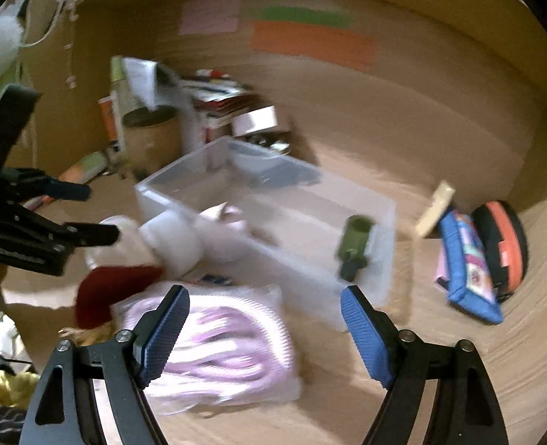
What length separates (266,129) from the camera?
33.6 centimetres

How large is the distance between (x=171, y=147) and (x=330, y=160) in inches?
10.51

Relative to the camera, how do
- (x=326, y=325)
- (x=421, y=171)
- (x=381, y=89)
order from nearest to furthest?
(x=326, y=325) < (x=381, y=89) < (x=421, y=171)

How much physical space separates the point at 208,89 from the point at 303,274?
0.307 metres

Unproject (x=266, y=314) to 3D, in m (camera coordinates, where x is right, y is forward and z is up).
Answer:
(-0.004, 0.129, -0.054)

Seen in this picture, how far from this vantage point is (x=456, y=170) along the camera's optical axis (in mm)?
290

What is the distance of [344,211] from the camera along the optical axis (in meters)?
0.305

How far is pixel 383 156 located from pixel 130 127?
39.6cm

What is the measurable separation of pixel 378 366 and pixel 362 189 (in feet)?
0.790

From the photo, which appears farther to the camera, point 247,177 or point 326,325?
point 247,177

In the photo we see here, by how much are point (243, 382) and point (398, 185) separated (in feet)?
1.239

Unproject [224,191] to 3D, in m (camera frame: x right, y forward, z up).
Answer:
(-0.075, 0.345, 0.048)

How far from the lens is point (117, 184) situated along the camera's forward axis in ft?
1.080

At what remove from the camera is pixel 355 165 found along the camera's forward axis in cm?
37.6

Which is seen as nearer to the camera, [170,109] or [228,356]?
[228,356]

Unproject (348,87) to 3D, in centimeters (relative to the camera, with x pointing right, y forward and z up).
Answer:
(12.0, 30.4, 21.2)

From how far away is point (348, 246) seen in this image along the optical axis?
9.70 inches

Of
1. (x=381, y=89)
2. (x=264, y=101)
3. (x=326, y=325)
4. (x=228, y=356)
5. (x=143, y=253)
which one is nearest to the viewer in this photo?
(x=228, y=356)

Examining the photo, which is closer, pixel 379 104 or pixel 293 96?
pixel 379 104

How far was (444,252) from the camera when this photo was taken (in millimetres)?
271

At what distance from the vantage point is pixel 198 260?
0.219m

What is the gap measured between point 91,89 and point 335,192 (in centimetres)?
47.7

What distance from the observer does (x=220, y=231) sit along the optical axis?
194 mm
